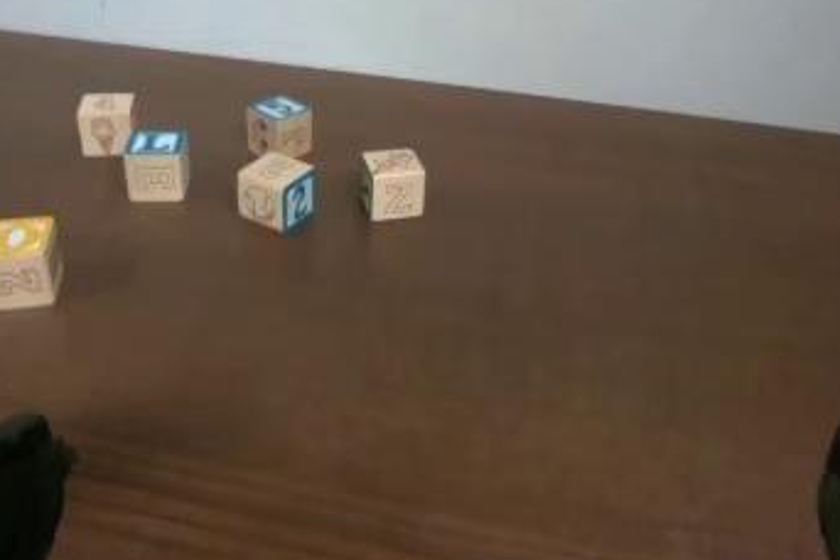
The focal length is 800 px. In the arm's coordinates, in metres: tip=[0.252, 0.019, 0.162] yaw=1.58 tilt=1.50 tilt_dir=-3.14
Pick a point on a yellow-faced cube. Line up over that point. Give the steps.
Yellow-faced cube: at (18, 261)
Where the gripper would land: below the picture
Error right in the picture ~ -0.180 m
Error up in the picture ~ 0.226 m
Picture right, in the arm's axes = (cos(yaw), sin(yaw)) = (cos(1.58), sin(1.58)) = (-0.009, 1.000)
Picture up, in the arm's axes = (-sin(yaw), cos(yaw)) = (-1.000, -0.009)
Move = error right * picture right + error up * picture up = -0.180 * (-0.009, 1.000) + 0.226 * (-1.000, -0.009) = (-0.224, -0.182) m
Goal = tip + move = (0.252, 0.019) + (-0.224, -0.182) = (0.028, -0.163) m
Length of the move = sqrt((-0.224)**2 + (-0.182)**2) = 0.289 m
Already lined up (within 0.02 m)? 0.289 >= 0.02, so no
